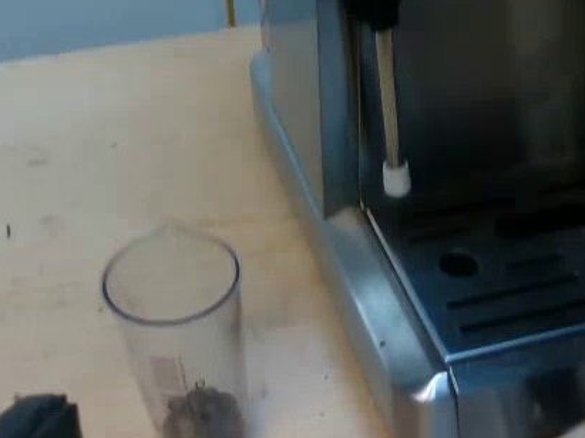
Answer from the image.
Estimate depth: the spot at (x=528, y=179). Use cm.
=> roughly 45.2 centimeters
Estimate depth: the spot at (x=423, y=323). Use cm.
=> roughly 37.7 centimeters
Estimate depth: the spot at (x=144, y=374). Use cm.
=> roughly 33.5 centimeters
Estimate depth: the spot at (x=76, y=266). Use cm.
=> roughly 49.8 centimeters
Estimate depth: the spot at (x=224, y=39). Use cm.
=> roughly 69.0 centimeters
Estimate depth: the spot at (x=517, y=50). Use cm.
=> roughly 40.9 centimeters
